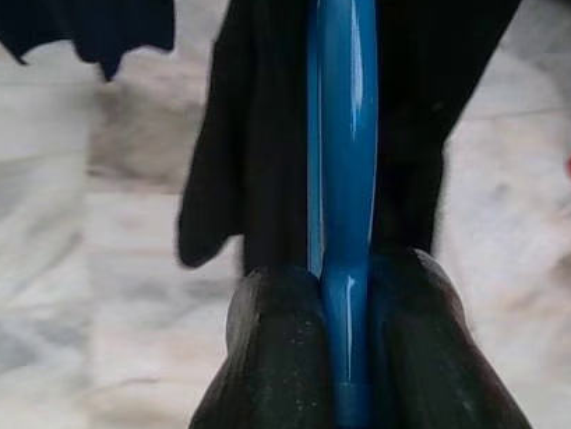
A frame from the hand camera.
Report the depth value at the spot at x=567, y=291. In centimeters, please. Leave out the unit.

91

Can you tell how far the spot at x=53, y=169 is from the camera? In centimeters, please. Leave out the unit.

104

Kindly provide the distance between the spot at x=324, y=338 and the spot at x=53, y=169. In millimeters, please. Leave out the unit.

1056

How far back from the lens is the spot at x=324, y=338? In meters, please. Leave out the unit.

0.07

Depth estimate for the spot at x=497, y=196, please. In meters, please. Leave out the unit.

1.00

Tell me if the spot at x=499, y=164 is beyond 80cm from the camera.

yes

